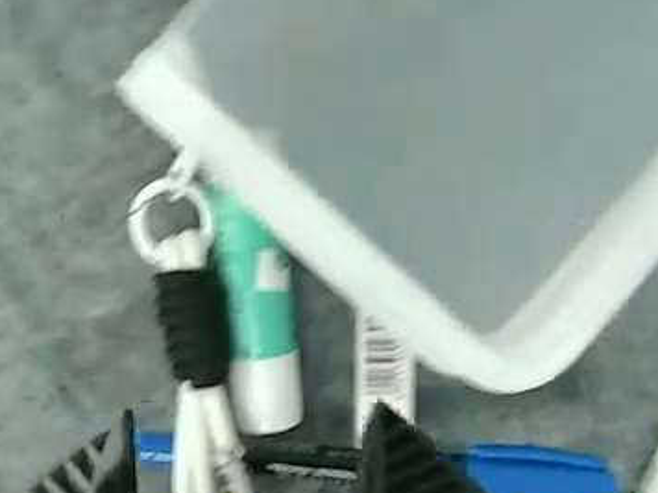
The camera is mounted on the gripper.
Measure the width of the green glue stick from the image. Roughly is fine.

2 cm

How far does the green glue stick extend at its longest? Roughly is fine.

6 cm

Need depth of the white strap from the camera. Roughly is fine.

22 cm

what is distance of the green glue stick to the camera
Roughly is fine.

23 cm

